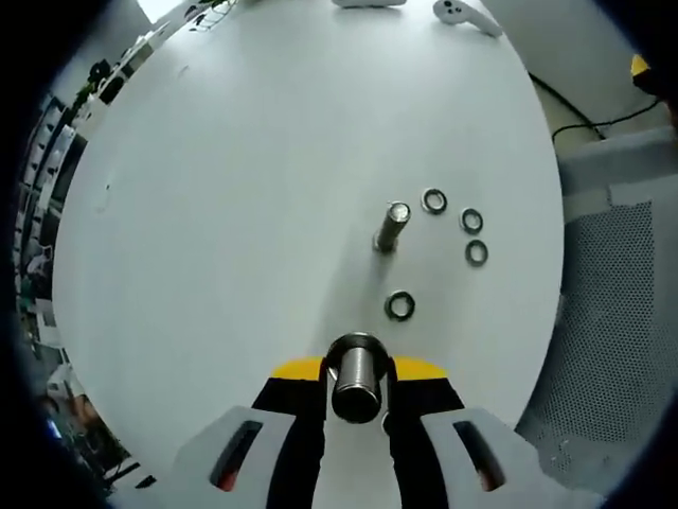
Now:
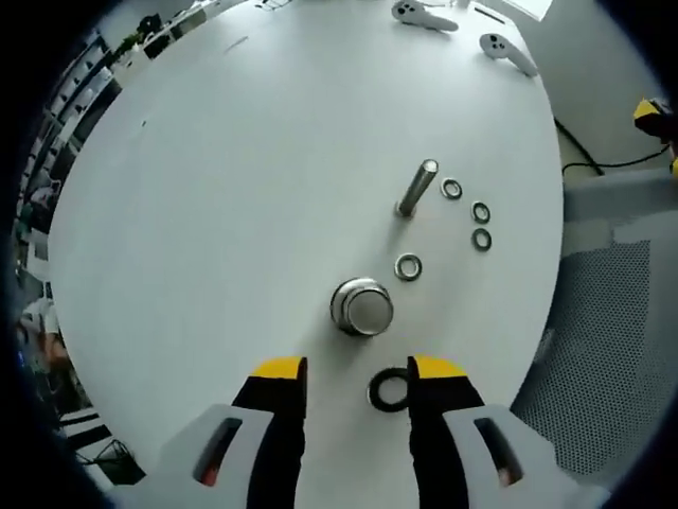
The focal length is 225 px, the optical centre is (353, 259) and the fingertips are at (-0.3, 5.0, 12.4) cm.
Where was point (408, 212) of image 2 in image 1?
[389, 247]
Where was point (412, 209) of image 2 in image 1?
[393, 243]
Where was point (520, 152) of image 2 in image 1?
[504, 131]
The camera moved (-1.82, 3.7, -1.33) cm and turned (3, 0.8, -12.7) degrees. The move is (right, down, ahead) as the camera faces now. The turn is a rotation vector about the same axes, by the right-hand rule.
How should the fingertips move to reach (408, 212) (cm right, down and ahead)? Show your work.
Same point in image 1: (389, 247)
Lens distortion: small
With the camera's turn undone = (389, 247) rotated by (-3, -0.8, 12.7) degrees = (386, 267)
Disparity in y = 267 − 212 = 55 px
Pixels from centre = 267 − 259 = 8 px
Depth = (focal length × move down − pixels from centre × move ahead) / disparity = (225 × 3.7 − 8 × (-1.33)) / 55 = (832.5 − (-10.64)) / 55 = 843.14 / 55 = 15.3 cm
Right of the camera ≈ 3.9 cm
Down from the camera ≈ -3.3 cm
Offset = (right, down, depth) − fingertips = (3.9, -3.3, 15.3) − (-0.3, 5.0, 12.4) = (4.2, -8.3, 2.9) cm
Between the fingers? no
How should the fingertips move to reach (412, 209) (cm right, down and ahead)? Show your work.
Same point in image 1: (393, 243)
Lens distortion: small
With the camera's turn undone = (393, 243) rotated by (-3, -0.8, 12.7) degrees = (391, 264)
Disparity in y = 264 − 209 = 55 px
Pixels from centre = 264 − 259 = 5 px
Depth = (focal length × move down − pixels from centre × move ahead) / disparity = (225 × 3.7 − 5 × (-1.33)) / 55 = (832.5 − (-6.65)) / 55 = 839.15 / 55 = 15.3 cm
Right of the camera ≈ 4.2 cm
Down from the camera ≈ -3.5 cm
Offset = (right, down, depth) − fingertips = (4.2, -3.5, 15.3) − (-0.3, 5.0, 12.4) = (4.5, -8.5, 2.9) cm
Between the fingers? no
